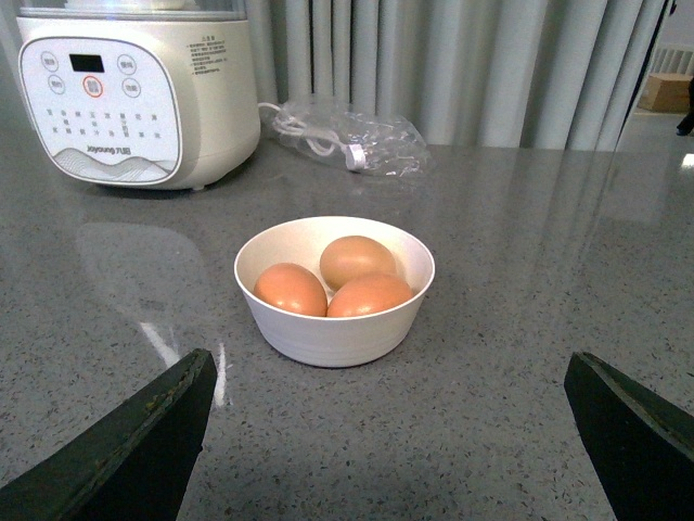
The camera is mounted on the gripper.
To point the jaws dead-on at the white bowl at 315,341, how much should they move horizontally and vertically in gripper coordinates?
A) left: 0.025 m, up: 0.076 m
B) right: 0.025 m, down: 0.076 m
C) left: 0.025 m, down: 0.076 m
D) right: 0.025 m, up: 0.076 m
C)
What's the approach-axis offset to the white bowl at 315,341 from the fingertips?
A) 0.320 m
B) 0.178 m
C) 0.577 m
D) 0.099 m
D)
